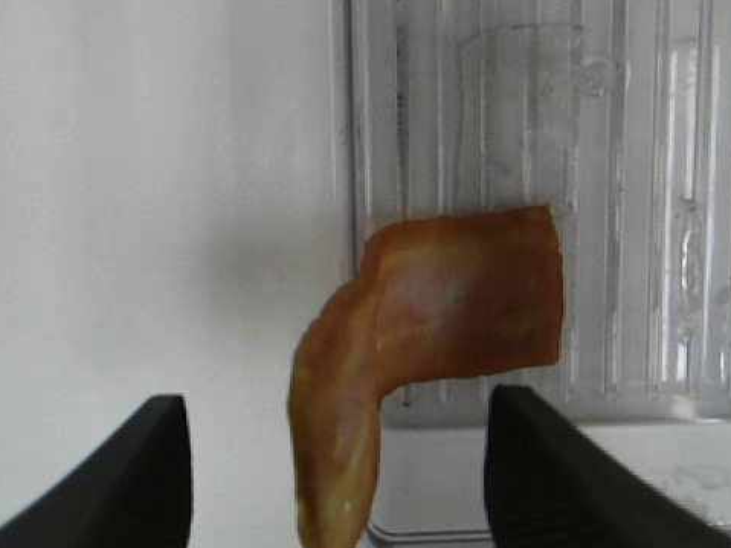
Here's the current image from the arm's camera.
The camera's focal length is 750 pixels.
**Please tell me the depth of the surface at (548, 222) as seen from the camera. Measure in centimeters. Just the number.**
19.6

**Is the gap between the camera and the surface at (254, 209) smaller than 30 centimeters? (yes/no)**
Yes

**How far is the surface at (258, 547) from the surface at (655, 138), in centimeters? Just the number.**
15.1

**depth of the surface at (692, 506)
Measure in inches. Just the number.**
8.5

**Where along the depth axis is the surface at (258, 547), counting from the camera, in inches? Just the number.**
8.2

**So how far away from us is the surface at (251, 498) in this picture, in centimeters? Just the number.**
20.5

